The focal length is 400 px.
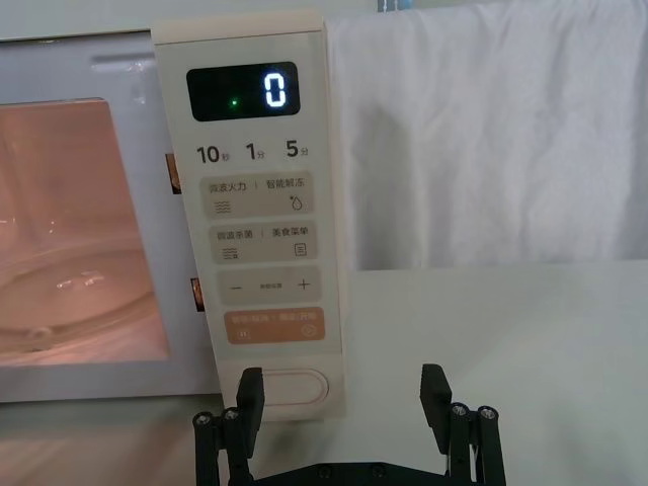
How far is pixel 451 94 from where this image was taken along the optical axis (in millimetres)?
500

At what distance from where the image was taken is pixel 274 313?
0.762 feet

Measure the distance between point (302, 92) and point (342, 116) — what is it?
1.127ft

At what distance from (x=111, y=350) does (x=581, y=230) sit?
0.588 meters

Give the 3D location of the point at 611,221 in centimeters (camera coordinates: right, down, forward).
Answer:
(39.8, -3.3, 54.6)

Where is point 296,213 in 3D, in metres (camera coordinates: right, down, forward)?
(-0.014, -0.017, 0.210)

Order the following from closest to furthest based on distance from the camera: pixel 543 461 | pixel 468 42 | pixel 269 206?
pixel 269 206
pixel 543 461
pixel 468 42

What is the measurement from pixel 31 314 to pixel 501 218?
1.816 feet

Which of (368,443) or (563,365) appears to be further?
(563,365)

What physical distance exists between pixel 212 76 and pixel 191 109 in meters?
0.019

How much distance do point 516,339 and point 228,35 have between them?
1.084ft

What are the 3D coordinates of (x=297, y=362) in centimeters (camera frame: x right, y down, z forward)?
(-1.6, 7.2, 24.5)

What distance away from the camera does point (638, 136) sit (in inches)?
19.89

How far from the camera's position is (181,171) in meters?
0.203

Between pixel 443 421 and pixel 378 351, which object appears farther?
pixel 378 351

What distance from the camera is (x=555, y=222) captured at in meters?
0.552

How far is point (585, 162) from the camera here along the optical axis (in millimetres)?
522

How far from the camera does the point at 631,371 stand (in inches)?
12.19

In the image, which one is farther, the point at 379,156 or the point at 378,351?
the point at 379,156

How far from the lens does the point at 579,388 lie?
29.6 centimetres

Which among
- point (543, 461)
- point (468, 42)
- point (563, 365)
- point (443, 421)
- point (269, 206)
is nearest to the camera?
point (443, 421)

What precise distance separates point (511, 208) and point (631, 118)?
0.576 feet

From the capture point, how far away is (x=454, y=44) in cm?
48.0
